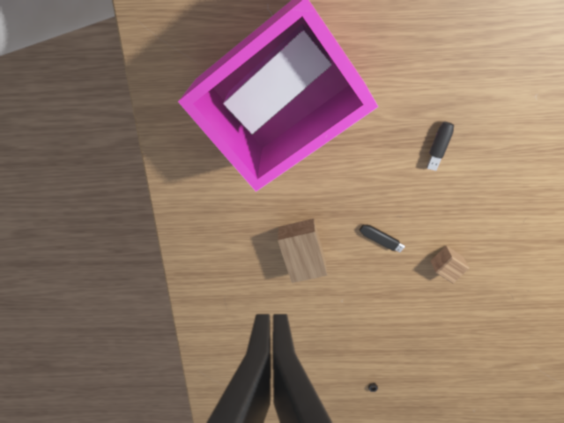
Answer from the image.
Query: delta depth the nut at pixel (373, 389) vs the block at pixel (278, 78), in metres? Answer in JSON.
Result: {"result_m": 0.20}
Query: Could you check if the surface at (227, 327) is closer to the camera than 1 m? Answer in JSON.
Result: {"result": true}
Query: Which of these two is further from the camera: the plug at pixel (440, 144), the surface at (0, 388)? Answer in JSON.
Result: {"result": "surface at (0, 388)"}
